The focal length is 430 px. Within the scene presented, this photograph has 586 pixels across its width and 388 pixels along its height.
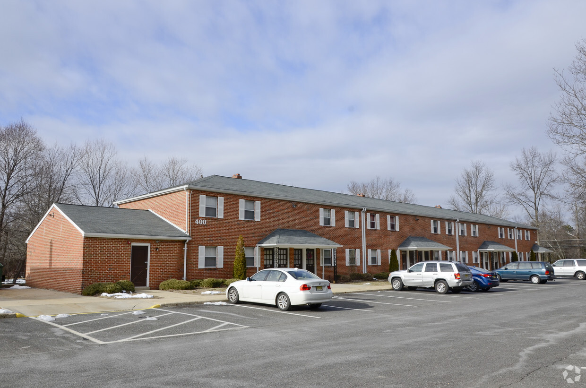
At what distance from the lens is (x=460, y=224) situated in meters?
45.0

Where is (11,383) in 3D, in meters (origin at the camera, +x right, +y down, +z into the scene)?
(-3.94, 2.65, 6.06)

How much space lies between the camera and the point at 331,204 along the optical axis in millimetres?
31609

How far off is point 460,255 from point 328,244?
71.4 feet

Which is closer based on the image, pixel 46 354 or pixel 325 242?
pixel 46 354

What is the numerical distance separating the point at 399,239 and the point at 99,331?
98.4ft

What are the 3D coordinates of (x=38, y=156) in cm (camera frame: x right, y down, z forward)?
(-2267, -336, 3847)

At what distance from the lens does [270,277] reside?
50.3 ft

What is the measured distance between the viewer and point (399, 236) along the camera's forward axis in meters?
37.3

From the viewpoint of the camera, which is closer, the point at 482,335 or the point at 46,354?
the point at 46,354

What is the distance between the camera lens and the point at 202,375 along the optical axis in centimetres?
653

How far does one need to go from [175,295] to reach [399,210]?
2448 cm

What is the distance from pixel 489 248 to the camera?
46.3 meters

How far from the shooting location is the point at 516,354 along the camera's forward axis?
784cm

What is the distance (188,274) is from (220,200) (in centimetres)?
461

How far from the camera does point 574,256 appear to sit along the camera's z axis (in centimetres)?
6525

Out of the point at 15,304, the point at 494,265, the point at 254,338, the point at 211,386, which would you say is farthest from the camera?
the point at 494,265

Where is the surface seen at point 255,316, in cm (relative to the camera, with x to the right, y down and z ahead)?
(-115, 374, 1322)

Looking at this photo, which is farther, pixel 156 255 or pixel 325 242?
pixel 325 242

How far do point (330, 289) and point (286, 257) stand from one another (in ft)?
41.5

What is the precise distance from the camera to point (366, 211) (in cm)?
3438

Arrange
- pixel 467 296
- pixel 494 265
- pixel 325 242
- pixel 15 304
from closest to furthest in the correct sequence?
pixel 15 304 → pixel 467 296 → pixel 325 242 → pixel 494 265

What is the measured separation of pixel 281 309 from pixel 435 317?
4.97 meters
